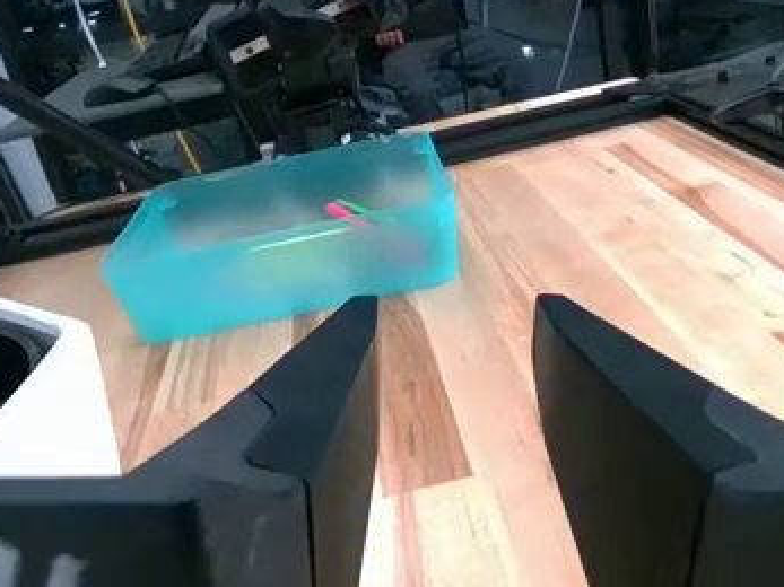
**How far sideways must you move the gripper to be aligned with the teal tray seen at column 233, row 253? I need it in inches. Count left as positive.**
4.9

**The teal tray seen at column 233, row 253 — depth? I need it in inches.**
19.8

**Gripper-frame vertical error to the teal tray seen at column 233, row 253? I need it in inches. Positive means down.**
6.2

